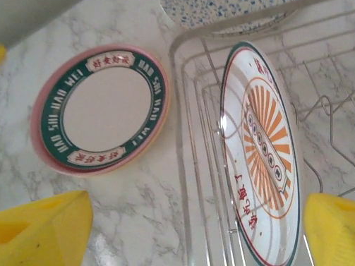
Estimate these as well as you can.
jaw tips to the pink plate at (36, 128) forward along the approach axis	25.4cm
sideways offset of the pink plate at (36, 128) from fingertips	left 22.2cm
